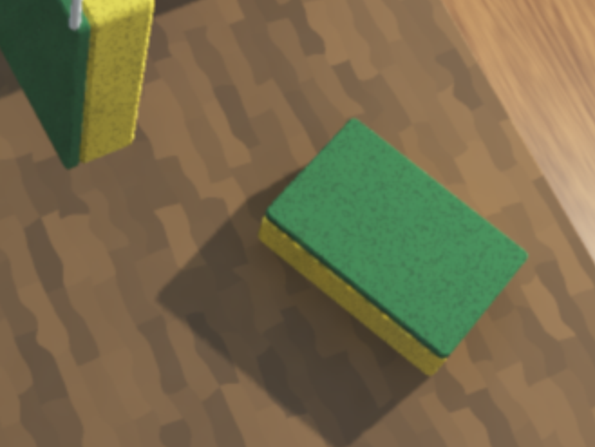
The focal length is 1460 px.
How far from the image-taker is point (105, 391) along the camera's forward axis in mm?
671

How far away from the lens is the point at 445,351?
0.677 metres

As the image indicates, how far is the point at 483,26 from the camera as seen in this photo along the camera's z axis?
1612 mm

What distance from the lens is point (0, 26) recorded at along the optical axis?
59.3 cm

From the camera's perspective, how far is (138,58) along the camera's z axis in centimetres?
53.8

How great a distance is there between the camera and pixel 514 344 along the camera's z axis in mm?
719

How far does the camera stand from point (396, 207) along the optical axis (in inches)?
27.71

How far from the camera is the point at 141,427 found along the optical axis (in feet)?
2.190
